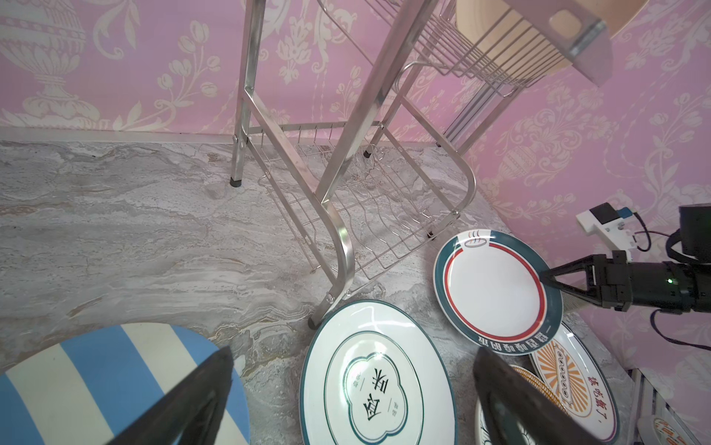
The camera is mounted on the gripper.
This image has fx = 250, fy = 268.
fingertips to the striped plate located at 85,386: 22 cm left / 12 cm down / 7 cm forward.
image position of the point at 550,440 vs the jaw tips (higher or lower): Lower.
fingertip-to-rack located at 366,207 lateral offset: 3 cm right.
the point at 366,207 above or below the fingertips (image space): Above.
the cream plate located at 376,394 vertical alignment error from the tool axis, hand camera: 22 cm down.
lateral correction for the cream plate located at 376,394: Right.
